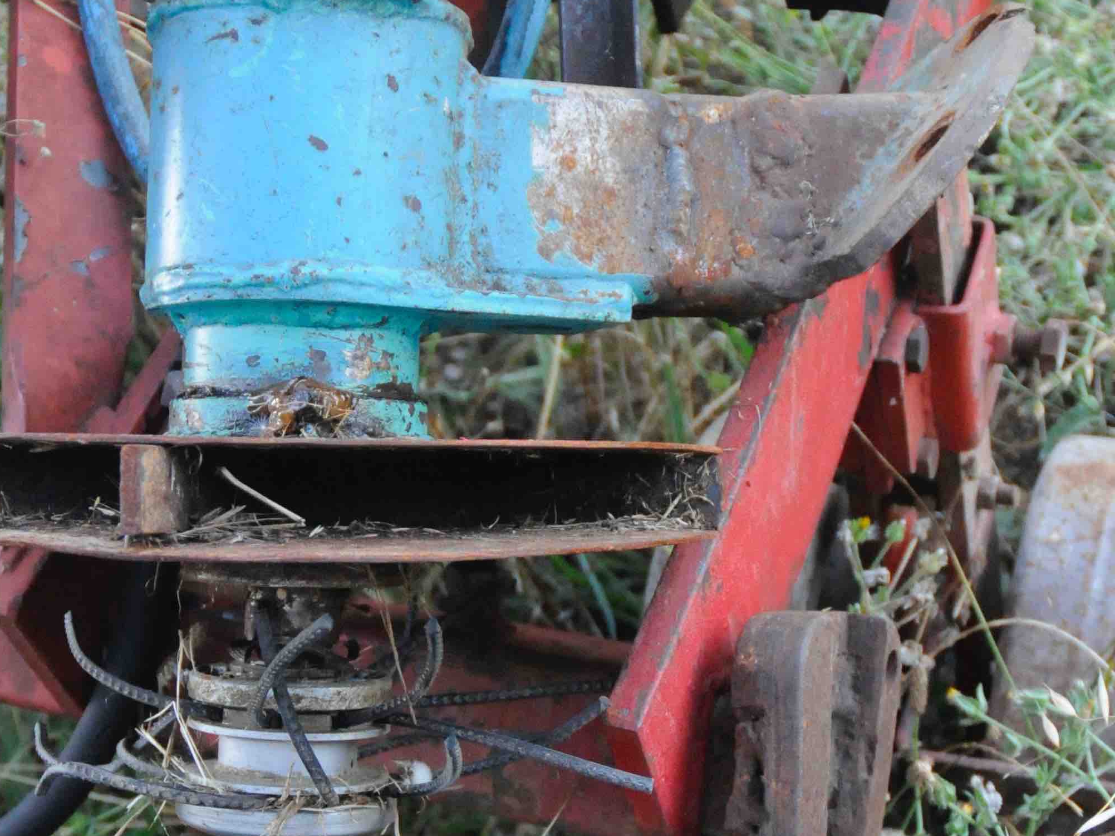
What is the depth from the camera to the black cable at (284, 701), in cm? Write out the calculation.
Edges: (325, 615), (326, 807)
True span parallel to the image plane ~ 7.3 cm
Apparent span = sqrt((326 - 325)**2 + (807 - 615)**2) = 192 px
Focal length ~ 1790 px
Depth = focal length * true span / apparent span = 1790 * 7.3 / 192 = 68.1 cm
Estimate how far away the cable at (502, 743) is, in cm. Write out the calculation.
Edges: (384, 711), (652, 780)
True span parallel to the image plane ~ 10.8 cm
Apparent span = sqrt((652 - 384)**2 + (780 - 711)**2) = 277 px
Depth = focal length * true span / apparent span = 1790 * 10.8 / 277 = 69.8 cm
